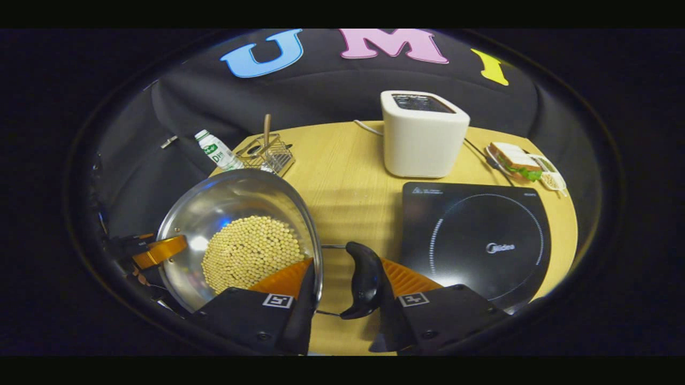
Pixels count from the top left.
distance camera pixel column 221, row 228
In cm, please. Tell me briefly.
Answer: About 19.9 centimeters.
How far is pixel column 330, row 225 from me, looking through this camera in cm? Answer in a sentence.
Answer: That's 24.1 centimeters.
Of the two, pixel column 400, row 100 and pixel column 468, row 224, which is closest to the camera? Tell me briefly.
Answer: Closer: pixel column 468, row 224
